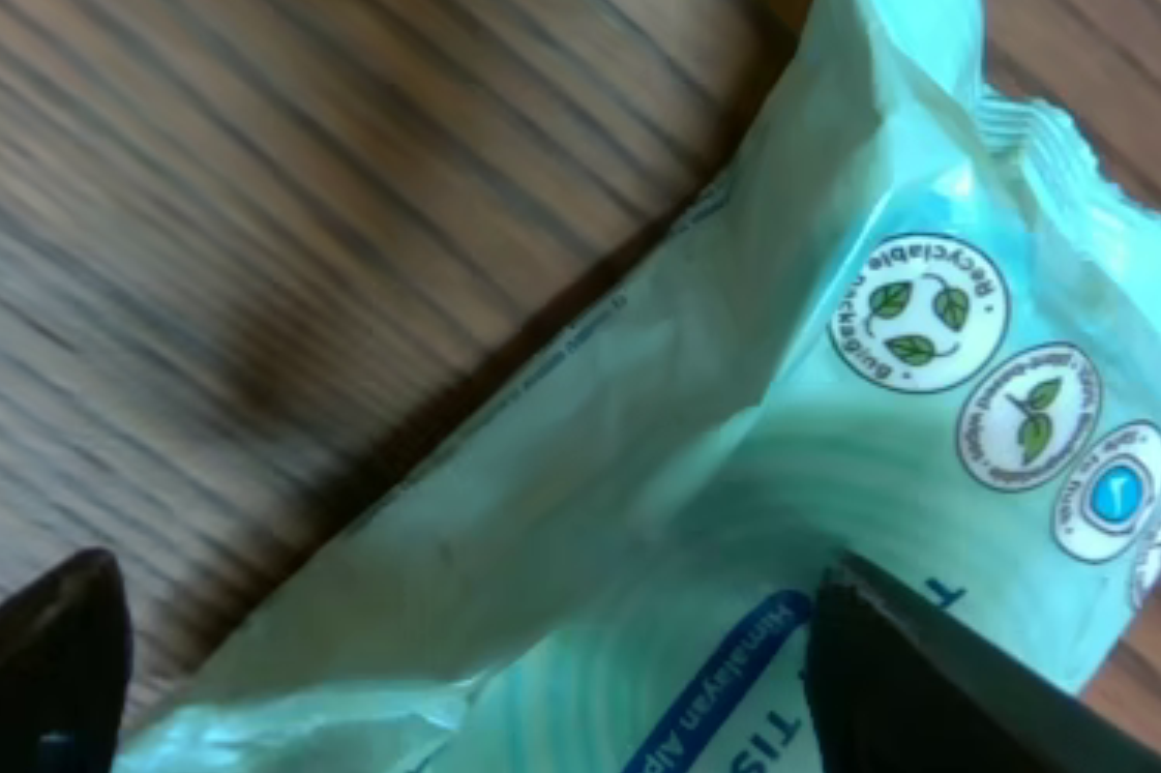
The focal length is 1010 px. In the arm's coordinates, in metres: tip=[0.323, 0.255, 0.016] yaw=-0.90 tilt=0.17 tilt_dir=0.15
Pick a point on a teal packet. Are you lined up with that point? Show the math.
Teal packet: at (923, 367)
Where the gripper would land: (456, 577)
Gap right in the picture ~ 0.041 m
Gap up in the picture ~ 0.025 m
Picture right, in the arm's axes = (cos(yaw), sin(yaw)) = (cos(-0.90), sin(-0.90)) = (0.622, -0.783)
Picture up, in the arm's axes = (-sin(yaw), cos(yaw)) = (0.783, 0.622)
Move = gap right * picture right + gap up * picture up = 0.041 * (0.622, -0.783) + 0.025 * (0.783, 0.622) = (0.045, -0.017) m
Target = tip + move = (0.323, 0.255) + (0.045, -0.017) = (0.368, 0.238) m
Distance to move = sqrt(0.045**2 + (-0.017)**2) = 0.048 m
Lined up (within 0.02 m)? 0.048 >= 0.02, so no
